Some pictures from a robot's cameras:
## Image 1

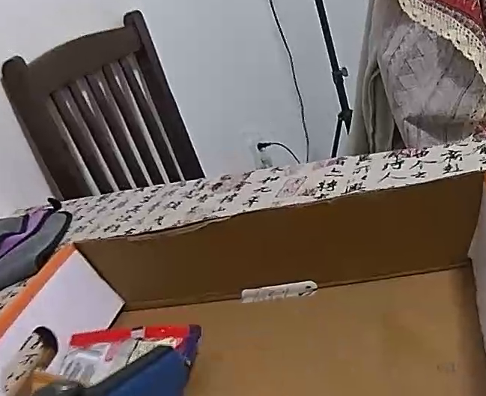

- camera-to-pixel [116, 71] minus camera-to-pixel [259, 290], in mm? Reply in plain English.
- About 715 millimetres further away.
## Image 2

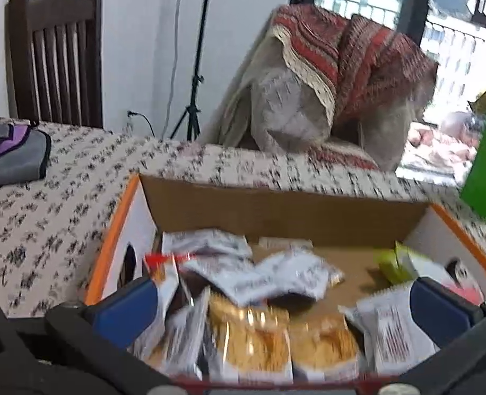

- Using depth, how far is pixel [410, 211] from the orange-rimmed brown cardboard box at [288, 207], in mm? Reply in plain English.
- Just about 141 millimetres.
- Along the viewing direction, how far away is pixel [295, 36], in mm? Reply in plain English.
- I'd estimate 1071 millimetres.
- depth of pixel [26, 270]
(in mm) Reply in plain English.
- 330 millimetres, roughly.
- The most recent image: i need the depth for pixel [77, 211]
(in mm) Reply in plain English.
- About 430 millimetres from the camera.
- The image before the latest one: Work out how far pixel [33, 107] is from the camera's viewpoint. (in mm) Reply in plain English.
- 904 millimetres from the camera.
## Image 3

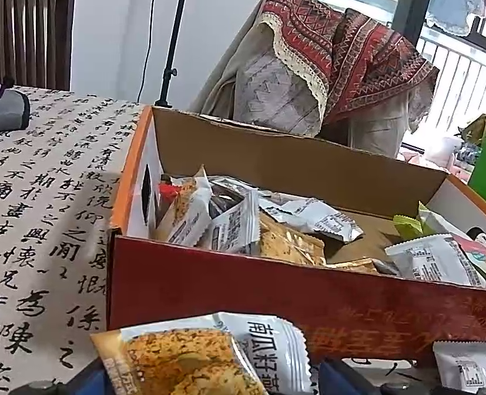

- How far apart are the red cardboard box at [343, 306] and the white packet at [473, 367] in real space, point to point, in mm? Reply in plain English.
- Just about 102 millimetres.
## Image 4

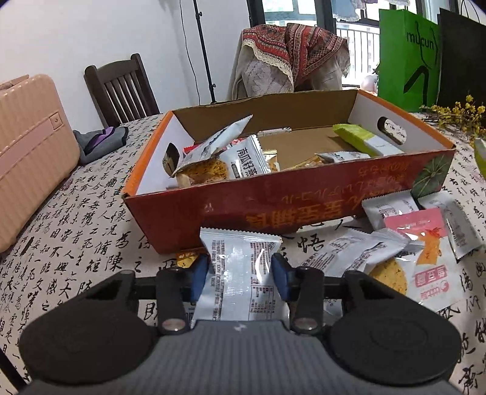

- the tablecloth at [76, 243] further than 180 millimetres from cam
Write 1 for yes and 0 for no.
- 1
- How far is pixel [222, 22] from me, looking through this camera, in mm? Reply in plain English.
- The depth is 1272 millimetres.
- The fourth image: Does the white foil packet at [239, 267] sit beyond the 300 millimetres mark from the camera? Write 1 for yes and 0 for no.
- 0
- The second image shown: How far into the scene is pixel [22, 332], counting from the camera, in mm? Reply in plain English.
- Somewhere near 84 millimetres.
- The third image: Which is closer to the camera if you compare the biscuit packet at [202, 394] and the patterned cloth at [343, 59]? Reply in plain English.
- the biscuit packet
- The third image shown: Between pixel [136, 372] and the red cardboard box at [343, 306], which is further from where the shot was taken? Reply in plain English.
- The red cardboard box at [343, 306].
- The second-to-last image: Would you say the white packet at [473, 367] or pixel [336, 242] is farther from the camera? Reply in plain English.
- It's pixel [336, 242].
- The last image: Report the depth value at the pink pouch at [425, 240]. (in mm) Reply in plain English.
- I'd estimate 140 millimetres.
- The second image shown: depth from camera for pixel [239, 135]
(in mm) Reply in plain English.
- I'd estimate 1180 millimetres.
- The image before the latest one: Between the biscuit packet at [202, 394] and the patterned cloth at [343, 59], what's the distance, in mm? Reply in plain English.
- Roughly 1084 millimetres.
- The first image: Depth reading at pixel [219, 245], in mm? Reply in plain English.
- It's roughly 404 millimetres from the lens.
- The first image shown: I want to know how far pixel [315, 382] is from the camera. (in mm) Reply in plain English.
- 309 millimetres, roughly.
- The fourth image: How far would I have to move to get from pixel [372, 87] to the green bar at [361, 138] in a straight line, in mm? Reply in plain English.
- ~3611 millimetres
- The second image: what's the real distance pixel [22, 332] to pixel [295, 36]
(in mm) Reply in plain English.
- Roughly 1122 millimetres in a straight line.
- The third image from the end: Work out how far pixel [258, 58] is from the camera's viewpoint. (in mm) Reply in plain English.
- It's about 1134 millimetres away.
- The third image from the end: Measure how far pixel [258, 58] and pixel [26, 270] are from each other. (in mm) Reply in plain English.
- Roughly 970 millimetres in a straight line.
